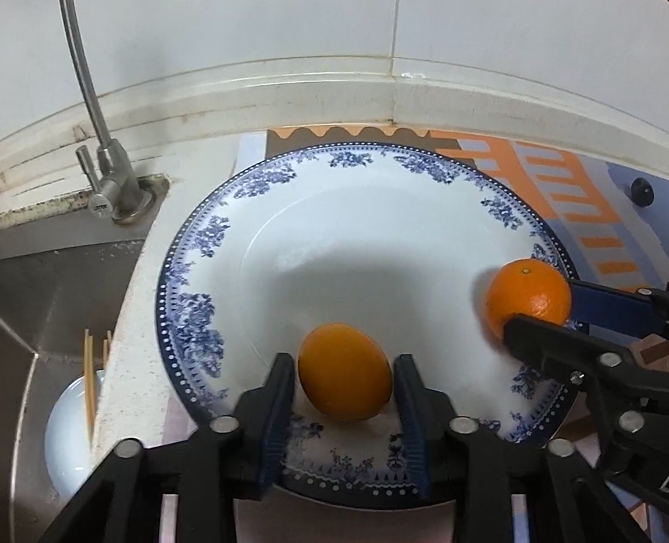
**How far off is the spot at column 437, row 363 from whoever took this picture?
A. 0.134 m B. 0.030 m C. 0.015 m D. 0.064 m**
A

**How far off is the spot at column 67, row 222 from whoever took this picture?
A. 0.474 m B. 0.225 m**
B

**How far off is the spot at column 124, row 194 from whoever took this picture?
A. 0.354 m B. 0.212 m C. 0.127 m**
B

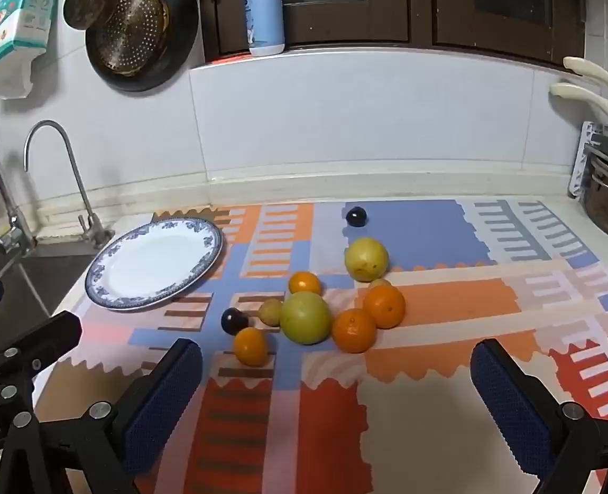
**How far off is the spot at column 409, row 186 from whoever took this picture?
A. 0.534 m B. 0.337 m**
A

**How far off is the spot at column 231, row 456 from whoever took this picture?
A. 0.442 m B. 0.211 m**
B

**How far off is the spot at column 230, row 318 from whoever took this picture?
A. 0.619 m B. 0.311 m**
B

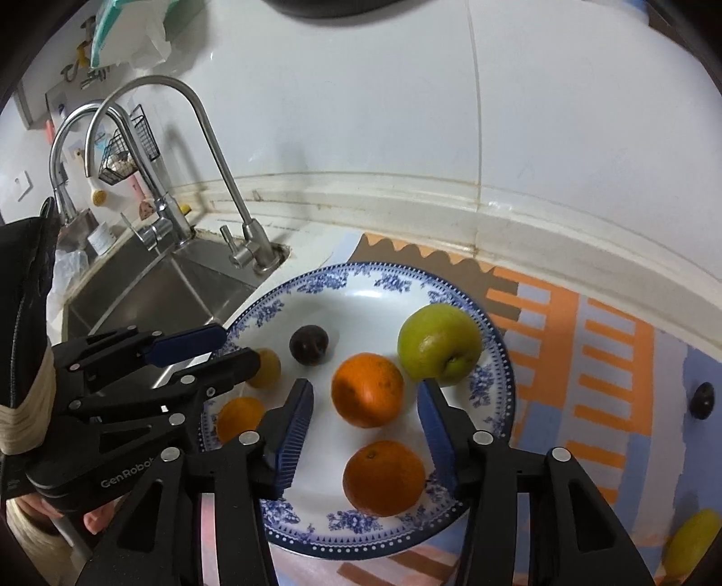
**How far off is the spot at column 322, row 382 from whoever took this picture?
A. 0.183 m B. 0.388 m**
A

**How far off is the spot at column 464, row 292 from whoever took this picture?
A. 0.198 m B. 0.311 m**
A

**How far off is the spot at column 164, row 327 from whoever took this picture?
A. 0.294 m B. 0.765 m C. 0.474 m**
A

